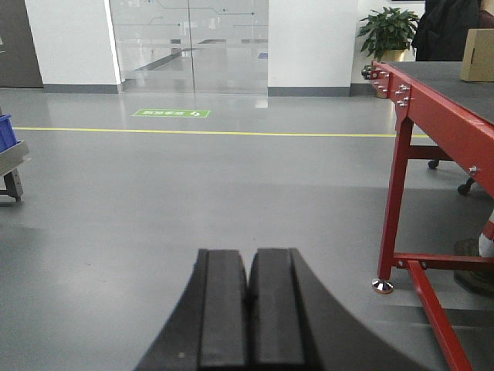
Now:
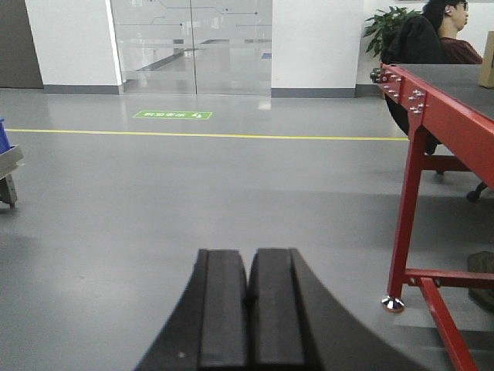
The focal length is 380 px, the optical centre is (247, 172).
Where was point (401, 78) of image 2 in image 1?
[389, 74]
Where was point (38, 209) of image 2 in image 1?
[43, 203]
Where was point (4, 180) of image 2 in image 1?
[10, 174]
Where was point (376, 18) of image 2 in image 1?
[370, 18]
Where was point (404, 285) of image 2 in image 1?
[393, 268]
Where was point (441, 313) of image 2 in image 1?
[427, 293]
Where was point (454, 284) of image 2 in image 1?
[439, 267]
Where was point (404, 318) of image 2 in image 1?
[393, 298]
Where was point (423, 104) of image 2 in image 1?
[408, 97]
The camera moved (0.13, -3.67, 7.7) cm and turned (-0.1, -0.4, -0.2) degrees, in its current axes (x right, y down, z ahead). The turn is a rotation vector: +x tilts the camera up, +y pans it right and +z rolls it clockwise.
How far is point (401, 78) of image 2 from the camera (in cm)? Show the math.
In image 1: (389, 74)
Lens distortion: small
With the camera's turn undone = (389, 74) rotated by (0.1, 0.4, 0.2) degrees = (392, 74)
Shift in x = 392 - 401 = -9 px, too small to triangulate
Depth by eye ~ 134.2 cm
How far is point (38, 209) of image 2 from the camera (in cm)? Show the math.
In image 1: (43, 203)
Lens distortion: small
With the camera's turn undone = (43, 203) rotated by (0.1, 0.4, 0.2) degrees = (46, 202)
Shift in x = 46 - 38 = 8 px, too small to triangulate
Depth by eye ~ 202.1 cm
